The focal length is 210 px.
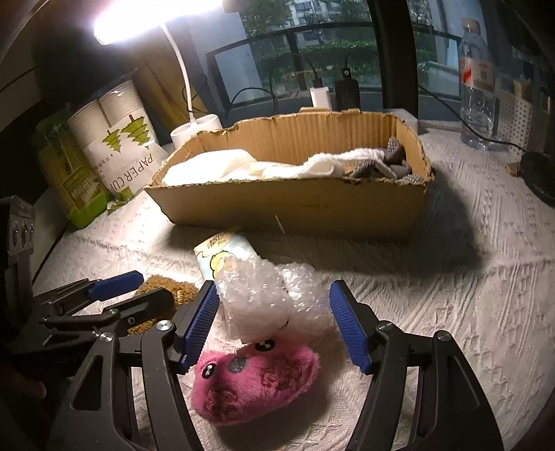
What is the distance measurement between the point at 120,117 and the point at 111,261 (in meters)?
0.243

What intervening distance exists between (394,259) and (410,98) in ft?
1.298

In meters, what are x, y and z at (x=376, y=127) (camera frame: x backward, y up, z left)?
(-0.197, 0.109, -0.112)

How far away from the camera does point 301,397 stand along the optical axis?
0.097 m

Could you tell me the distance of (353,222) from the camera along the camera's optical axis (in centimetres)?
15.2

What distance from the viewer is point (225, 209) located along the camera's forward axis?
183 mm

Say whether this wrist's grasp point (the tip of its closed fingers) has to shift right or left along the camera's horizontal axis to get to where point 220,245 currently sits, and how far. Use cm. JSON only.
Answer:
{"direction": "left", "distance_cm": 4.4}

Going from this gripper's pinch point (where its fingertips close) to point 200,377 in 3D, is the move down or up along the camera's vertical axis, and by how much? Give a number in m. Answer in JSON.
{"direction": "down", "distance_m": 0.050}

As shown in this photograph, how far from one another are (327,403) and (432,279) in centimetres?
11.3

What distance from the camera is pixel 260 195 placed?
0.153m

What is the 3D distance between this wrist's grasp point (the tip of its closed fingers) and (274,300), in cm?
2.6

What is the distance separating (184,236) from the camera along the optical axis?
22.7 cm

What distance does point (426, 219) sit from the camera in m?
0.161

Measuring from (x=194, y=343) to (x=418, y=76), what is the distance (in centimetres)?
54.3

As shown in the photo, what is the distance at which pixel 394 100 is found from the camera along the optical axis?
34.4 cm

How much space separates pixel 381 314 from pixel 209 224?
0.592 ft

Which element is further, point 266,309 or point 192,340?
point 266,309

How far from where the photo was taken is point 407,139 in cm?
15.7

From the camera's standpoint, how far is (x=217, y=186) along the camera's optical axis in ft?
0.513

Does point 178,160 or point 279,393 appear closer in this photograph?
point 279,393

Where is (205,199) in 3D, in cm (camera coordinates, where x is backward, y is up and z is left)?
(-17.7, 2.4, 5.9)

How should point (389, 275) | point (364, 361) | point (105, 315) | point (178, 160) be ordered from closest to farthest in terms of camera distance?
point (364, 361), point (105, 315), point (389, 275), point (178, 160)

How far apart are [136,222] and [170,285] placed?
18.8 cm

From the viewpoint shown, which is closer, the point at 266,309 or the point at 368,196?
the point at 266,309

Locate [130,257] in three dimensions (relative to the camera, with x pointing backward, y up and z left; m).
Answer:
(-0.224, -0.039, 0.181)

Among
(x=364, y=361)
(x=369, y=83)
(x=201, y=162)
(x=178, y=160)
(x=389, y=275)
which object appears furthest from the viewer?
(x=369, y=83)

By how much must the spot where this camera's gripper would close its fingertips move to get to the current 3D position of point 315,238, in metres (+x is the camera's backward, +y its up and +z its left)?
(-0.052, 0.027, -0.034)
